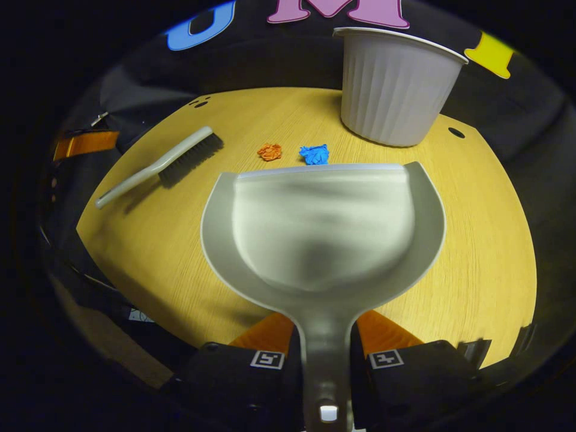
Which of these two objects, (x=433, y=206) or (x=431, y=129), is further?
(x=431, y=129)

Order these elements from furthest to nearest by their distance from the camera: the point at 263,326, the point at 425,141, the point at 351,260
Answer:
1. the point at 425,141
2. the point at 351,260
3. the point at 263,326

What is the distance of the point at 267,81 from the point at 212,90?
28.0cm

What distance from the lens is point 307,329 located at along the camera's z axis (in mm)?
98

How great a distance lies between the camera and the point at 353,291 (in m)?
0.133

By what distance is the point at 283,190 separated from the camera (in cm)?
18.4

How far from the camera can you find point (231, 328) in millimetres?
165

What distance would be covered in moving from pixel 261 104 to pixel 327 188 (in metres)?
0.443

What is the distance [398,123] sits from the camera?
9.45 inches

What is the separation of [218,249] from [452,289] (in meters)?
0.249

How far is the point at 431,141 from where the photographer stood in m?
0.291

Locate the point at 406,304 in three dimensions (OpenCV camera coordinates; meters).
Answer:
(0.116, 0.104, 0.149)

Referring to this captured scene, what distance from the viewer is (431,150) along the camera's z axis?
0.901ft

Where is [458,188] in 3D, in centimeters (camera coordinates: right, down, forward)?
(27.1, -5.6, 21.8)

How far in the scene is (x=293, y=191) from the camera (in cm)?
18.2

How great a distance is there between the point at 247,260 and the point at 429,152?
1.198 ft

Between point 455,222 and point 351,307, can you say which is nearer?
point 351,307

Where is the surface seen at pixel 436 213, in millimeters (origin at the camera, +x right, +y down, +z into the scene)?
(119, -3, 122)

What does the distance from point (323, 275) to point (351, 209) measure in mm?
72

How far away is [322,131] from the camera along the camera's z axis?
0.336 meters

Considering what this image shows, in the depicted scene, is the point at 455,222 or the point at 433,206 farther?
the point at 455,222

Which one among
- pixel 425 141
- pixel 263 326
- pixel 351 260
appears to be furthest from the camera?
pixel 425 141

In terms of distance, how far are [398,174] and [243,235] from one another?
164mm
